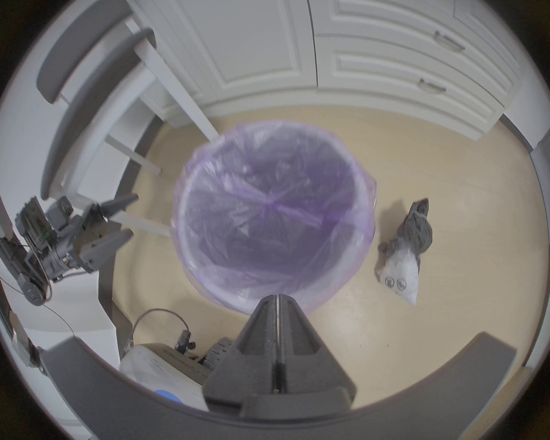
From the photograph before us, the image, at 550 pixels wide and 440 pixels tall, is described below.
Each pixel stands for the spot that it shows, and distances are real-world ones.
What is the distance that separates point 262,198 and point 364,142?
410 mm

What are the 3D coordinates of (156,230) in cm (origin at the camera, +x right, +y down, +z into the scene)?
(-38.7, 3.3, 40.8)

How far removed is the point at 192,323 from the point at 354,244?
0.525 metres

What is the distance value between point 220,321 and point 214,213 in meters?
0.343

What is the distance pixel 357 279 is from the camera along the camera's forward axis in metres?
0.315

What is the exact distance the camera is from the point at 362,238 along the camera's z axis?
115 millimetres

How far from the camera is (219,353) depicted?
0.244 metres

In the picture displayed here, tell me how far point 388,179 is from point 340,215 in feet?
1.173

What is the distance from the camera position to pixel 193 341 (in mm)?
362

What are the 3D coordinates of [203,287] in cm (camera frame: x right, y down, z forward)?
(-7.5, 7.0, 13.9)

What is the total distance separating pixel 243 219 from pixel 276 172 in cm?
8.9

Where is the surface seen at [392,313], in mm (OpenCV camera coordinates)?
(289, 228, 268)

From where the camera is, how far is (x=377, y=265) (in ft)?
1.019

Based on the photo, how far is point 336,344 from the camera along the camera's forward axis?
0.282m

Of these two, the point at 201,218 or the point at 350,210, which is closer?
the point at 350,210

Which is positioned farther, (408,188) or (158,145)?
(158,145)

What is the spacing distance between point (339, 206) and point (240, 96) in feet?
2.082

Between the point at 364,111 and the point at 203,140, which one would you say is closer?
the point at 364,111

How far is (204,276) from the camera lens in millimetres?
139

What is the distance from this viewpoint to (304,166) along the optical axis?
194 mm

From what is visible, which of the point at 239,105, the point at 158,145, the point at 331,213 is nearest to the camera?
the point at 331,213

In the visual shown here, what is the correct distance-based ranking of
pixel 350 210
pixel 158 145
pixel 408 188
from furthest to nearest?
pixel 158 145, pixel 408 188, pixel 350 210

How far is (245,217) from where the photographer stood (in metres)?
0.235
